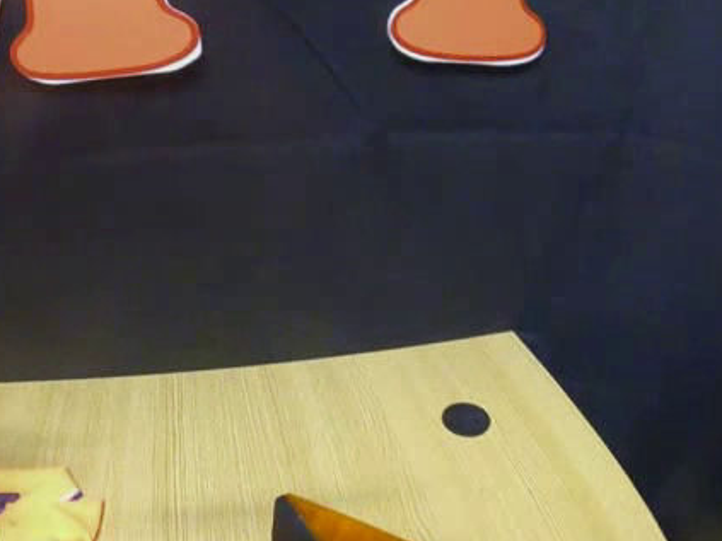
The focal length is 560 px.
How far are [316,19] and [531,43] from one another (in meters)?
0.20

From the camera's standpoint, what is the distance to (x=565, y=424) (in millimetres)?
571

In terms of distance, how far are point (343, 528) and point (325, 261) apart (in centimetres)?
43.1

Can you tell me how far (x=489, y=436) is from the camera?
1.809 feet

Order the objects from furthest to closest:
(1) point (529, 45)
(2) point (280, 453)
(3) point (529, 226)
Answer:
(3) point (529, 226), (2) point (280, 453), (1) point (529, 45)

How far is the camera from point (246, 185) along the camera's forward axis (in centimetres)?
46.8

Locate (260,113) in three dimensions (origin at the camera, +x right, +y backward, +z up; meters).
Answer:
(-0.074, -0.428, 0.144)

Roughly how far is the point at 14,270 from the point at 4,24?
0.27 m

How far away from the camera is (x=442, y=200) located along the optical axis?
0.54 metres

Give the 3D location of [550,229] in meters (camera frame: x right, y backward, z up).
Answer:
(0.225, -0.609, 0.051)

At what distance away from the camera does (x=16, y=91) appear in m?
0.35

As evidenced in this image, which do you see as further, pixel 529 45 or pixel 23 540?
pixel 529 45

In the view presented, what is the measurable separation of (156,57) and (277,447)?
0.41 meters

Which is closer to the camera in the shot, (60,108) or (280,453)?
(60,108)

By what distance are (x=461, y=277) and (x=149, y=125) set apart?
1.247 feet

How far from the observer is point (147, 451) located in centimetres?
48.6

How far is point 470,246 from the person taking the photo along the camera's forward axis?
1.941 feet

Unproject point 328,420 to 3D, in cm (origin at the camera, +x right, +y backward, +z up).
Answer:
(-2.6, -55.9, -17.5)

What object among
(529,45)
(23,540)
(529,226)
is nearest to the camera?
(23,540)

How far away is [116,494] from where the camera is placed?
429 millimetres

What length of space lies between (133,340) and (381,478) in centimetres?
30.9

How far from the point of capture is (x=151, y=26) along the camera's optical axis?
353 millimetres

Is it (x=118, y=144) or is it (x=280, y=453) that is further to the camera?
(x=280, y=453)
